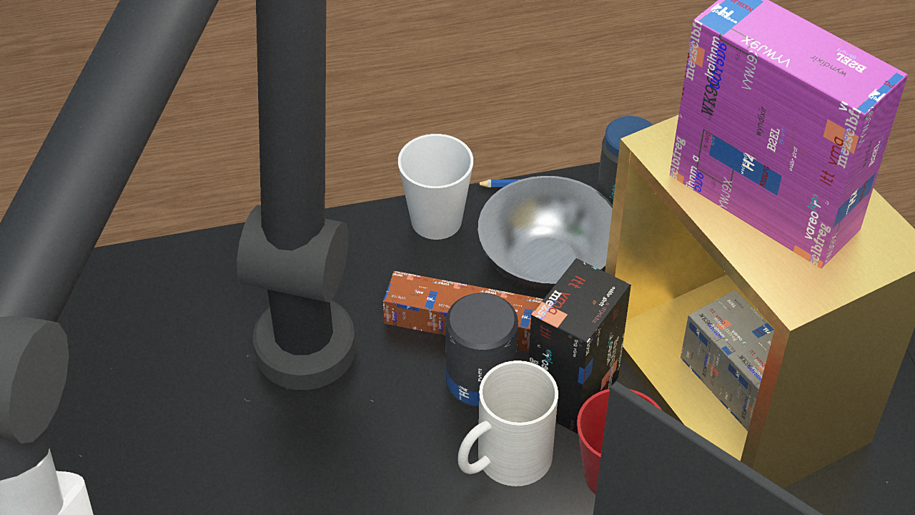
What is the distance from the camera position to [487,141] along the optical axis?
3.17 metres

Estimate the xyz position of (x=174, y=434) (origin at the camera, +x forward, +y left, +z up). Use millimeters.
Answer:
(1588, 296, -185)

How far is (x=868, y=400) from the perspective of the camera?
150.0cm

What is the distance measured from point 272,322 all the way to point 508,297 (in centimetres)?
25.8

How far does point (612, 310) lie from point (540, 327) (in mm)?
73

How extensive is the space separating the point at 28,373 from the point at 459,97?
7.609ft

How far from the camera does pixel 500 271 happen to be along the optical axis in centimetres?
167.3

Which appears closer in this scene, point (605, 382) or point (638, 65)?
point (605, 382)

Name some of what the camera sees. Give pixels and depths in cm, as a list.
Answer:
- bowl [545, 229]: 176.6 cm
- cup [435, 169]: 176.5 cm

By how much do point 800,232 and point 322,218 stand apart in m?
0.46

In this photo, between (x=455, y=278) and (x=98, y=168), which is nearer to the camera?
(x=98, y=168)

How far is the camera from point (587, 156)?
3.14 m

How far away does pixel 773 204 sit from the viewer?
4.412 ft

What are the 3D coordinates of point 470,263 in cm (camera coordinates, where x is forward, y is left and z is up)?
(174.0, -1.4, -0.7)

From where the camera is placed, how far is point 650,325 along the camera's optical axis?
1.66 metres

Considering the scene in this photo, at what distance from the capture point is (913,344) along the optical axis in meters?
2.30

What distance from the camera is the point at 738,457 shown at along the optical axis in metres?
1.55

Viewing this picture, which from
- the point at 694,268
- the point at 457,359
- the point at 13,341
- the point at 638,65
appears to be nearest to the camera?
the point at 13,341
